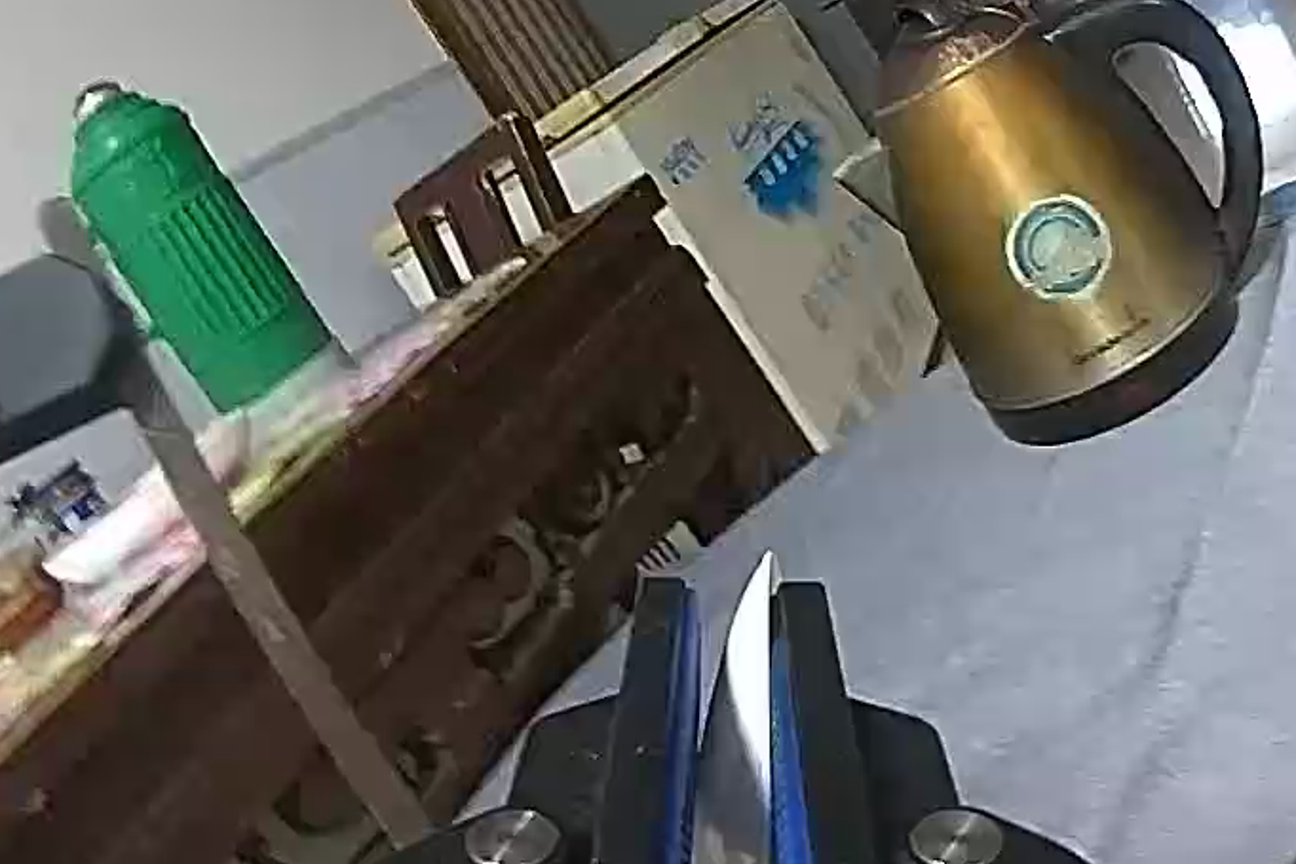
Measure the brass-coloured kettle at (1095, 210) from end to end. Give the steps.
True size ≈ 21.6 cm
Endpoints: (967, 11), (1198, 370)
Size in pixels = √((1198 − 967)² + (370 − 11)²) = 427 px
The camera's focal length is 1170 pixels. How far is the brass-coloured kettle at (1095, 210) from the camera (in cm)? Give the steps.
Depth = focal length × true size / size in pixels = 1170 × 21.6 / 427 = 59.2 cm
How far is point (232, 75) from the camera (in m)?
2.079
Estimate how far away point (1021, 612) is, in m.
0.483
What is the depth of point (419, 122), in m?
2.481
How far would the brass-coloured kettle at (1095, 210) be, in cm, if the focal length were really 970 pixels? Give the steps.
Depth = focal length × true size / size in pixels = 970 × 21.6 / 427 = 49.1 cm
